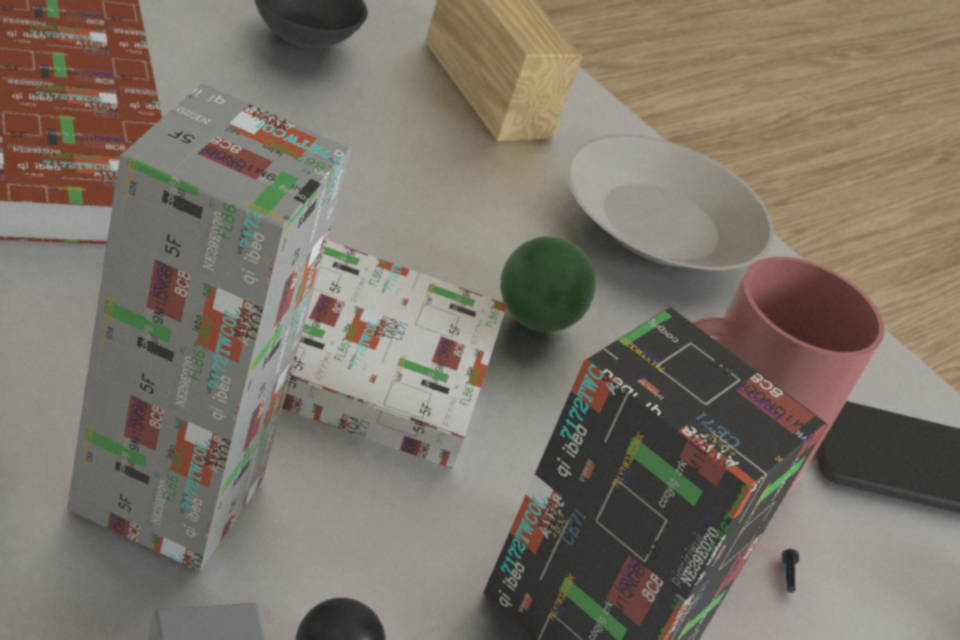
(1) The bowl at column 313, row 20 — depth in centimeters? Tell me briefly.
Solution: The bowl at column 313, row 20 sits about 108.0 centimeters away.
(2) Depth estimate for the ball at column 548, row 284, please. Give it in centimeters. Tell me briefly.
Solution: 84.5 centimeters from the camera.
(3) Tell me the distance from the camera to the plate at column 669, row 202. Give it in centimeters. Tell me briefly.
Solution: Roughly 102.6 centimeters.
